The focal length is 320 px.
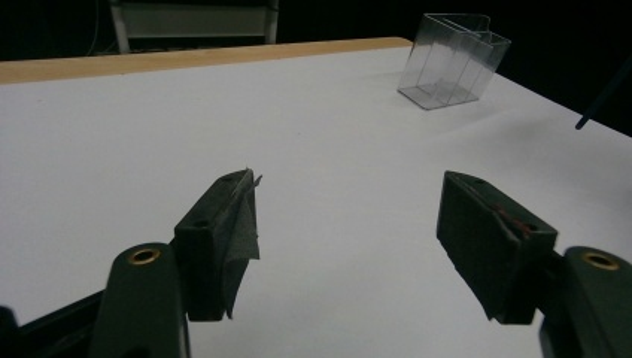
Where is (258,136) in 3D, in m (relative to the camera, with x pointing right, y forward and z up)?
(-0.054, 0.313, 0.041)

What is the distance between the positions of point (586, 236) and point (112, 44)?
1919 mm

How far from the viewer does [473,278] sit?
0.083 m

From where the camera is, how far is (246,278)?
19.9 cm

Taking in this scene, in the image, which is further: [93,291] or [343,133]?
[343,133]

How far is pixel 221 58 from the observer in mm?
469

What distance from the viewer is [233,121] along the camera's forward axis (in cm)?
32.4

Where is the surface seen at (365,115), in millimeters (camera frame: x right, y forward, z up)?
(61, 383, 75)

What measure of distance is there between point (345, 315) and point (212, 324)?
76 millimetres

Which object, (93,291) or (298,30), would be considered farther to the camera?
(298,30)

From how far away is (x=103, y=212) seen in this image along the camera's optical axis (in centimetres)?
21.5

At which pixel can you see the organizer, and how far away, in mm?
(453,60), 380 mm

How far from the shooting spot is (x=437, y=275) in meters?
0.227

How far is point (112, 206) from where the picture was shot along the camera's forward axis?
21.9 cm

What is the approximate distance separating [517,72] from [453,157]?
0.528 meters

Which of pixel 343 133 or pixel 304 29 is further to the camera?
pixel 304 29

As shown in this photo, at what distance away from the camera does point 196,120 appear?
313 mm

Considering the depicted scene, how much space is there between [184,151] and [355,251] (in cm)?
16.7
